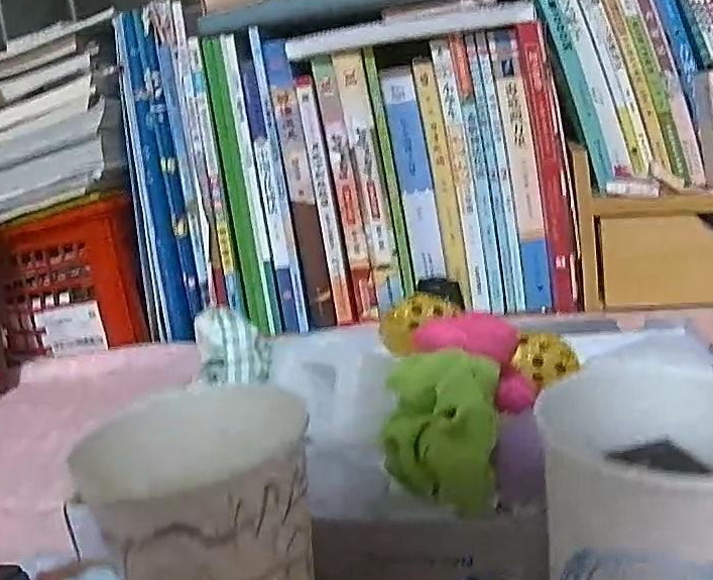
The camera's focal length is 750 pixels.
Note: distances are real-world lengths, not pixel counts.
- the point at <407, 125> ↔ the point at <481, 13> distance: 11.4 centimetres
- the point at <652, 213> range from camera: 53.3 centimetres
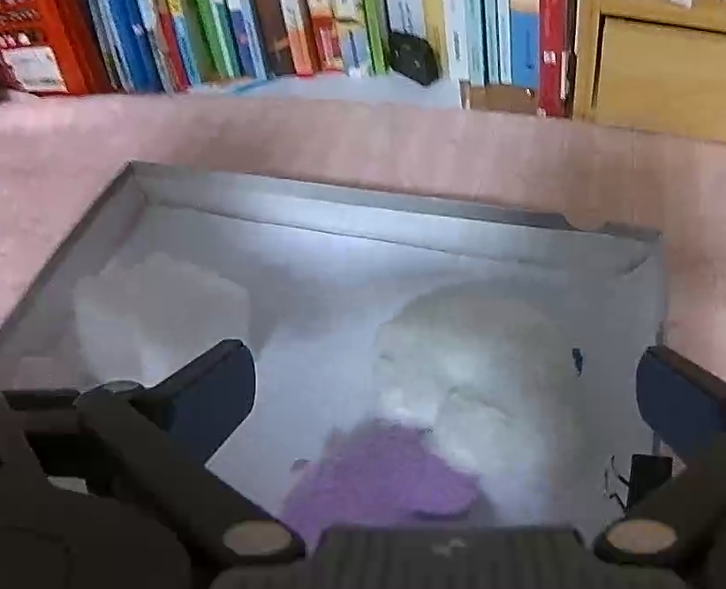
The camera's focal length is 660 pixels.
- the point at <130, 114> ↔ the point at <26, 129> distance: 10.1 centimetres
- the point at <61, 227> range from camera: 38.3 centimetres
